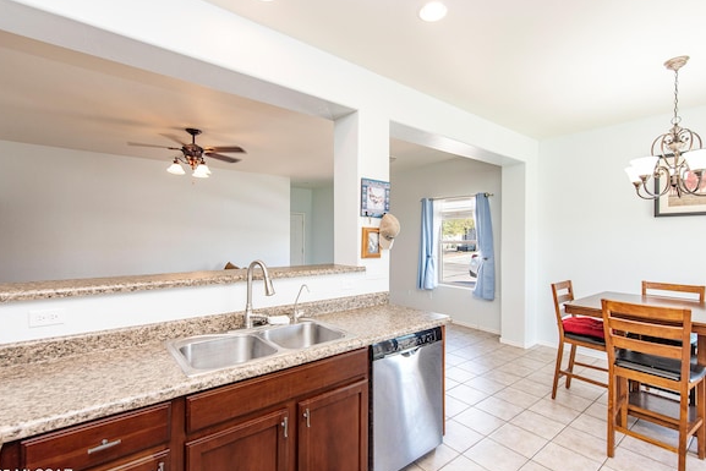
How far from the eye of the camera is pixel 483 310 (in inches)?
191

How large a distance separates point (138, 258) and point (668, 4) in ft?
20.2

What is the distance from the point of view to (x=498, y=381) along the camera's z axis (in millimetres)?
3207

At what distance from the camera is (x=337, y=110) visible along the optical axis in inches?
95.8

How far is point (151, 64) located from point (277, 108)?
54.0 inches

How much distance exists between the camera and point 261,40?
78.2 inches

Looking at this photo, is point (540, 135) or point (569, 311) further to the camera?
point (540, 135)

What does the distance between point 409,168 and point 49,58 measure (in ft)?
14.9

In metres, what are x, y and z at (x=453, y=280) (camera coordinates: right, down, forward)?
(1.64, 0.74, 5.49)

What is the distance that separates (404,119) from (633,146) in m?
2.64

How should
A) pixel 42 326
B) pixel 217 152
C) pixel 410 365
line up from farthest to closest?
pixel 217 152 > pixel 410 365 > pixel 42 326

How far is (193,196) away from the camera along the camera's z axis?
18.7 ft

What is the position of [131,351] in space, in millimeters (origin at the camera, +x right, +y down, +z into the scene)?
(-987, 519, 1527)

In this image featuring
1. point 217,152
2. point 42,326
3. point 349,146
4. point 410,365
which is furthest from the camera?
point 217,152

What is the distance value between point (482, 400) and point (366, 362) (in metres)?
1.65

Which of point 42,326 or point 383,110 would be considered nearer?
point 42,326

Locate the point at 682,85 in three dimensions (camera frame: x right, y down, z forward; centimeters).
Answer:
(263, -120, 268)

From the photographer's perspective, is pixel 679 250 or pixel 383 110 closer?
pixel 383 110

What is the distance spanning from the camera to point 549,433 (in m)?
2.36

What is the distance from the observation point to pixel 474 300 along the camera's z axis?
4977 millimetres

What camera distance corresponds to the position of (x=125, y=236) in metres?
5.09

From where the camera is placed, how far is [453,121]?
10.2ft

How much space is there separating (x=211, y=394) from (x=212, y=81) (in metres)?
1.70
